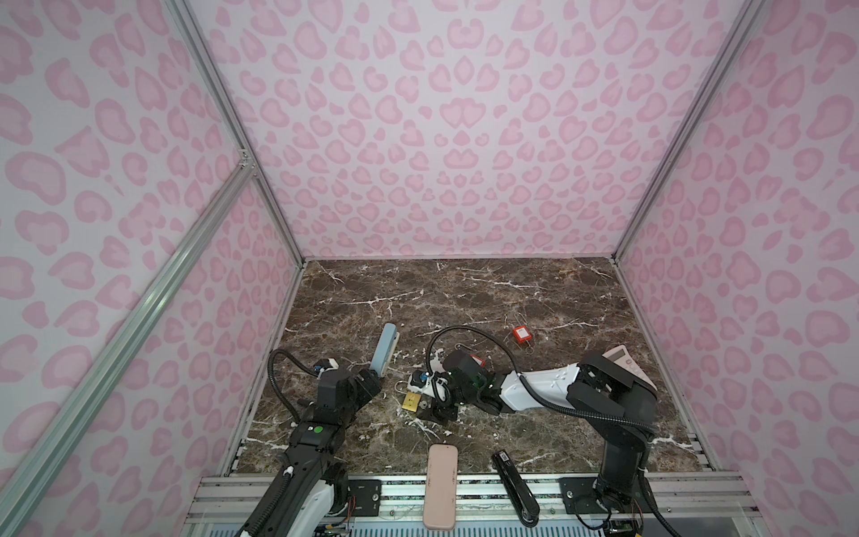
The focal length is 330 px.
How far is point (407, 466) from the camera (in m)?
0.795
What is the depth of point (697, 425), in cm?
89.6
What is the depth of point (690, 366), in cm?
93.5
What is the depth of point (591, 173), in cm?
101.3
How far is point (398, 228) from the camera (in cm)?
116.9
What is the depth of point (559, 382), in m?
0.542
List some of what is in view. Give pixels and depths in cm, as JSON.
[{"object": "pink rectangular case", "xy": [440, 497], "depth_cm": 72.4}, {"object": "black stapler", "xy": [526, 506], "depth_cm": 69.0}]
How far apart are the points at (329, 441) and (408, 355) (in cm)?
40.3
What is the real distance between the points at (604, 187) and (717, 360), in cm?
56.9
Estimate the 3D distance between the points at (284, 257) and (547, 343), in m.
0.939
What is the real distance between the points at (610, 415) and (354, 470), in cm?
60.1
